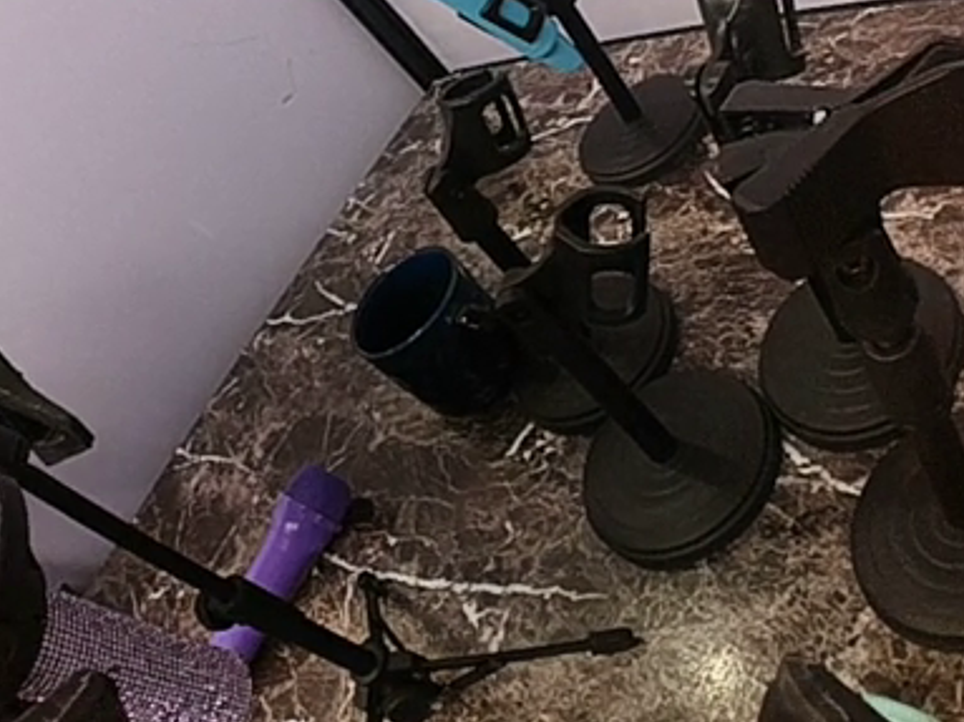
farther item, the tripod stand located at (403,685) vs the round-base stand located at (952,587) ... The tripod stand
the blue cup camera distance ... 53.4 centimetres
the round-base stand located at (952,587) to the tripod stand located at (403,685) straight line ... 26.4 centimetres
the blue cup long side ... 11.9 centimetres
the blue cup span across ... 7.6 centimetres
